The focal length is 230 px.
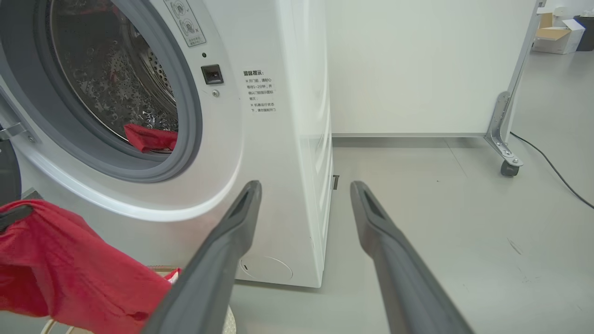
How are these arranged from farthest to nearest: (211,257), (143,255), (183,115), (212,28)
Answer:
(143,255), (183,115), (212,28), (211,257)

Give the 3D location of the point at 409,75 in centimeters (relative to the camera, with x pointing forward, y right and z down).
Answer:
(74.7, 38.2, -36.6)

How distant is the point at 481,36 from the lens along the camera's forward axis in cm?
64.5

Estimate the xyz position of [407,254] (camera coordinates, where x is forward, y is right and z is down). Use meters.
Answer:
(0.071, 0.035, 0.022)

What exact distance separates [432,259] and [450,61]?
2.014 ft

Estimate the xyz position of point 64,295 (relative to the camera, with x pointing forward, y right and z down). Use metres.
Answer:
(0.252, -0.268, 0.129)

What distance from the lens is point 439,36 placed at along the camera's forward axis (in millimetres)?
668

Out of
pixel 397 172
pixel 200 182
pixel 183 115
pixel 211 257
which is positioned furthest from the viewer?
pixel 397 172

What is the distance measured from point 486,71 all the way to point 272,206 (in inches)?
32.68

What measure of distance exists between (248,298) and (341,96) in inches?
28.33

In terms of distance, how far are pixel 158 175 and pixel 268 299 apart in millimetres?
338

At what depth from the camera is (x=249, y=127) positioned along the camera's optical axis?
0.882 ft

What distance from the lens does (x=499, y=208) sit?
617 mm

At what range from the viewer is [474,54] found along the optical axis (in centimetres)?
67.4

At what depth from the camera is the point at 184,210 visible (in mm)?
407

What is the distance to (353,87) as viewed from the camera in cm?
80.8

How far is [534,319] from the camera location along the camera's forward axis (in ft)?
1.282

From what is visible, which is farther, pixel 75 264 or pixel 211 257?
pixel 75 264

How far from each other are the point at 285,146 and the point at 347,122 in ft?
2.233

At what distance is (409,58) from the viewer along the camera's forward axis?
71.7 centimetres

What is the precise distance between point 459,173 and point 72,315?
38.94 inches

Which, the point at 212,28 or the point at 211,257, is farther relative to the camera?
the point at 212,28

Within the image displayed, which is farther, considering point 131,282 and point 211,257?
point 131,282
